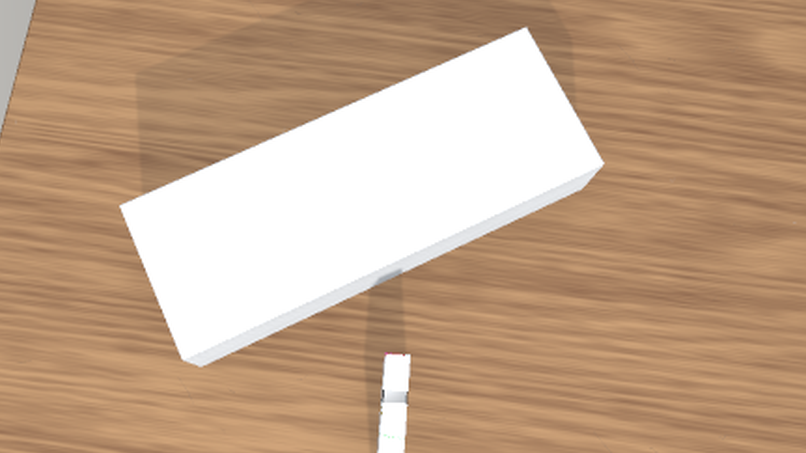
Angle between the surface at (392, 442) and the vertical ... 89 deg
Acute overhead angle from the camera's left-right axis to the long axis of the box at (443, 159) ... 26 deg
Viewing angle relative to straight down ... 14 deg
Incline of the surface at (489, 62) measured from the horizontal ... 0 deg
